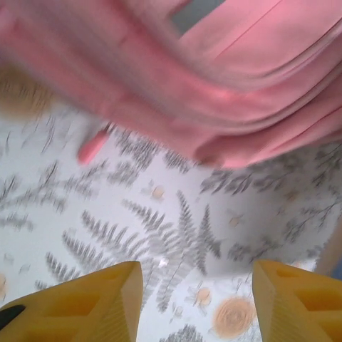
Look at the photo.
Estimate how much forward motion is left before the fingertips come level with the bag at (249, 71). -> ~8.6 cm
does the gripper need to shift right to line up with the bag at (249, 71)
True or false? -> True
